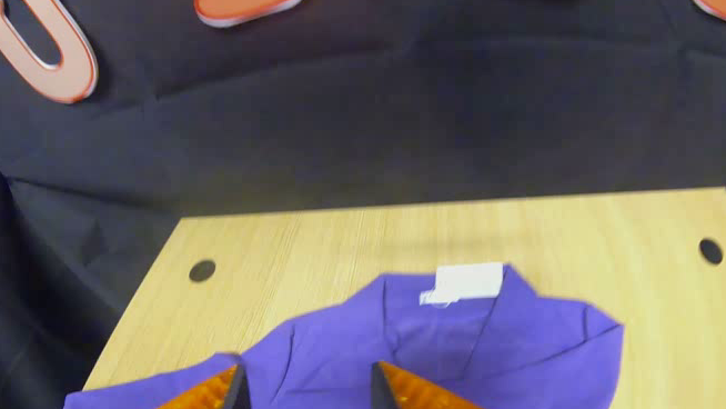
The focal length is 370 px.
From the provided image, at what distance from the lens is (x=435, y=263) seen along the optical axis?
1.583 ft

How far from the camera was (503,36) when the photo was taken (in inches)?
11.42

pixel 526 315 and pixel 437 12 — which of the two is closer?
pixel 437 12

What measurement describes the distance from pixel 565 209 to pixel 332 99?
1.316 feet

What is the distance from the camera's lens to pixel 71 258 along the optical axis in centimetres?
64.1

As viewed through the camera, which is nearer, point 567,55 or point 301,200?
point 567,55

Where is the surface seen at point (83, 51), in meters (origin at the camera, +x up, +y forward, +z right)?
(0.232, 0.309, -0.339)

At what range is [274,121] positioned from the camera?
0.417 m

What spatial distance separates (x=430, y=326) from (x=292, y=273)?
228 millimetres

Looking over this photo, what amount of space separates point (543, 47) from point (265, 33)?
27.7cm

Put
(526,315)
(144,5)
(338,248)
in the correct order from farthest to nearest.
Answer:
(338,248) → (526,315) → (144,5)

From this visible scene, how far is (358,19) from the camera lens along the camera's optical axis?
0.959ft

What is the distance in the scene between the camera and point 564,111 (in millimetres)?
359

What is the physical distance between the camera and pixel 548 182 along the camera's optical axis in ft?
1.580

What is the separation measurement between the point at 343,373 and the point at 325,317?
0.320 feet

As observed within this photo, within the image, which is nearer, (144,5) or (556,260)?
(144,5)

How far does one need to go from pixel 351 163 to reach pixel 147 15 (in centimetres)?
33.4

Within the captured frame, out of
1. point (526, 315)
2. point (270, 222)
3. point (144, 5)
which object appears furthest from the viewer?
point (270, 222)

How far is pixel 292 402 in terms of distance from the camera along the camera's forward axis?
32.7 cm

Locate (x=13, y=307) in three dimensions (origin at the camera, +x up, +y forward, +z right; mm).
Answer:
(-261, 479, -775)

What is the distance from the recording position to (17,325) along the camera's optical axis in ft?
1.621

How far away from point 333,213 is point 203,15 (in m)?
0.413

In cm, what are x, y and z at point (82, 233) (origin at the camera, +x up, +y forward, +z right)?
(-7.1, 62.9, -63.4)
